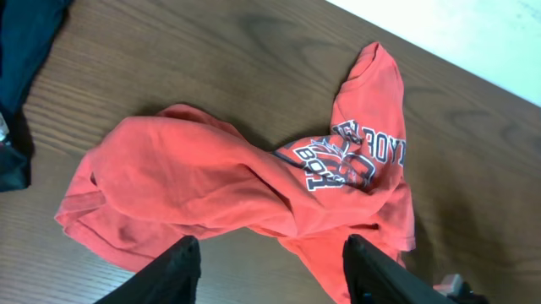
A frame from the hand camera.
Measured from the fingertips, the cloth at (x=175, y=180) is 24.3 centimetres away.
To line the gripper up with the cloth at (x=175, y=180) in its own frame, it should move 11.0 centimetres left and 9.4 centimetres down.
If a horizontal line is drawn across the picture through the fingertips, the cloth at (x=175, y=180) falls above it.
